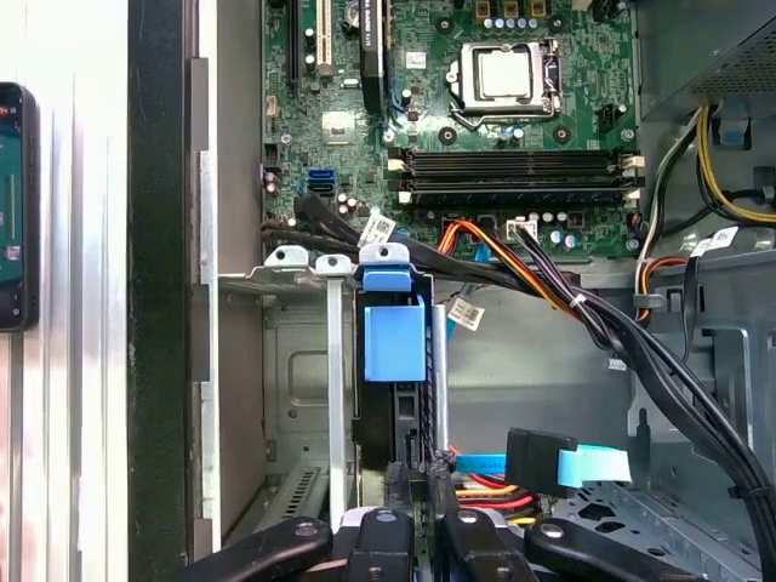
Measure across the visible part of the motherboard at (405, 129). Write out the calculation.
Real span ~ 24.4 cm
Opposite edges: (264, 129), (635, 129)
Span in pixels = 635 - 264 = 371 px
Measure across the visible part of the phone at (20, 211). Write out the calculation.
Real span ~ 16.3 cm
Opposite edges: (20, 86), (20, 330)
Span in pixels = 330 - 86 = 244 px
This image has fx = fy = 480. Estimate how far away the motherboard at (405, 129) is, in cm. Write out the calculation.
Depth = focal length * real span / span in pixels = 480 * 24.4 / 371 = 31.6 cm
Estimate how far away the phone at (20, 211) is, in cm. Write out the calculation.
Depth = focal length * real span / span in pixels = 480 * 16.3 / 244 = 32.1 cm
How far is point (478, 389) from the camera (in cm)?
32.4
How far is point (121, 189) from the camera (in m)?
0.326
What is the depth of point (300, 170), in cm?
31.0
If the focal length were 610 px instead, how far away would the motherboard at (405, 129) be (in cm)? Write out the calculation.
Depth = focal length * real span / span in pixels = 610 * 24.4 / 371 = 40.1 cm
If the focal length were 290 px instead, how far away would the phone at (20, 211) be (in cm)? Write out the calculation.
Depth = focal length * real span / span in pixels = 290 * 16.3 / 244 = 19.4 cm
